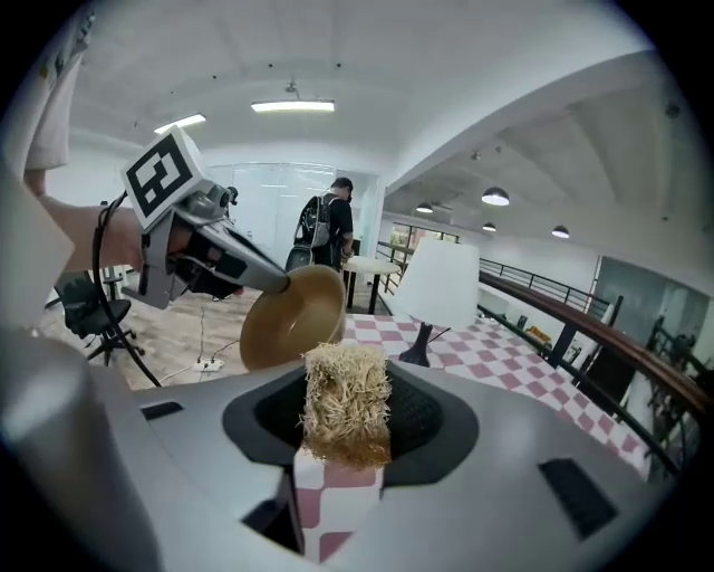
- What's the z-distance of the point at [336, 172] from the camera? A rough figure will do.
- 305 cm
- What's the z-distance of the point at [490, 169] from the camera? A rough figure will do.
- 288 cm
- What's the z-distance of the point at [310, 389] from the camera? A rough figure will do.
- 8 cm
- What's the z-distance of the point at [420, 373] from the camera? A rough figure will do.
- 8 cm
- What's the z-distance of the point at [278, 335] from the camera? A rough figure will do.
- 17 cm
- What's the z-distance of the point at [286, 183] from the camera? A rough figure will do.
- 299 cm
